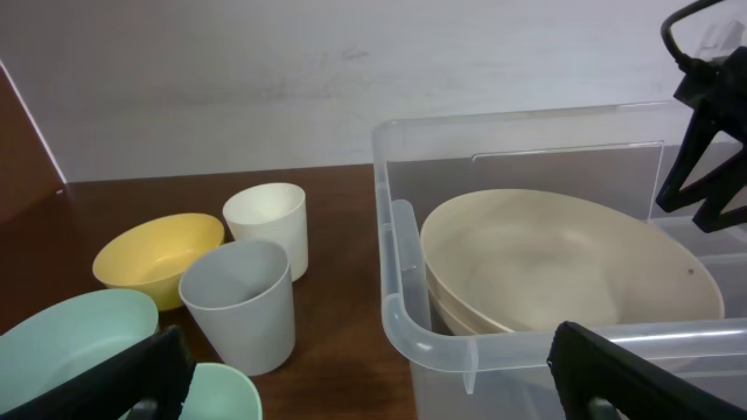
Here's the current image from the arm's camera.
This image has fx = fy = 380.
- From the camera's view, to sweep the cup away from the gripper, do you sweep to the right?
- no
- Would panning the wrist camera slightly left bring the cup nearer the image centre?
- yes
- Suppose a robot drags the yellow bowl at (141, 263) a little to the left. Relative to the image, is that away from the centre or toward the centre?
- away from the centre
